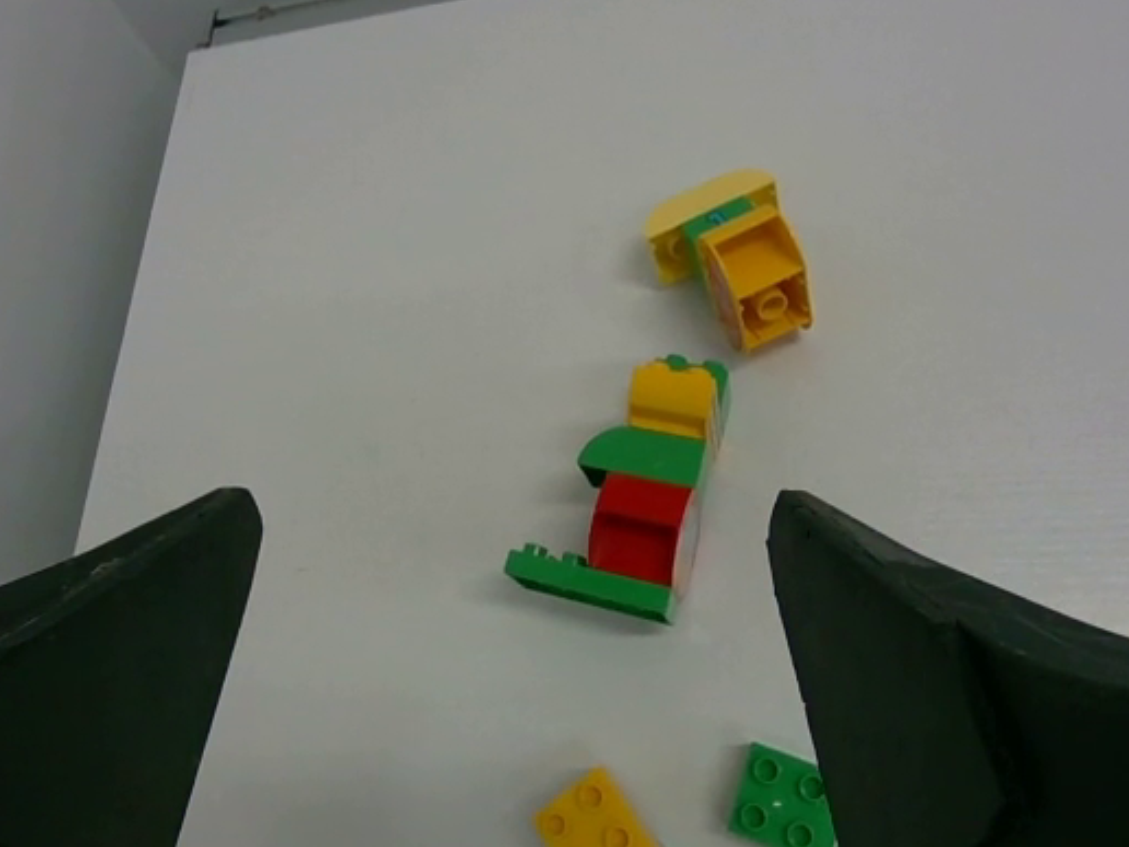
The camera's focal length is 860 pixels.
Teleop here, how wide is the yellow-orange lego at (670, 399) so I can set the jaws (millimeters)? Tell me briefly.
In reality, the yellow-orange lego at (670, 399) is 32 mm wide.
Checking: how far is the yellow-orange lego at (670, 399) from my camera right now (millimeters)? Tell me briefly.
From the viewpoint of this photo, the yellow-orange lego at (670, 399) is 322 mm away.
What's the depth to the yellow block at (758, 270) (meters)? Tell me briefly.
From where the picture was taken, the yellow block at (758, 270) is about 0.347 m away.
